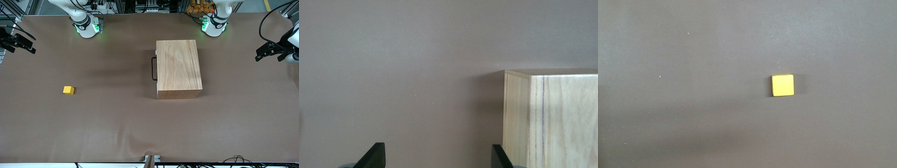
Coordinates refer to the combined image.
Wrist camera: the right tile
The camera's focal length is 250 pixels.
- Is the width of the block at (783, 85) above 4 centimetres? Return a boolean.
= True
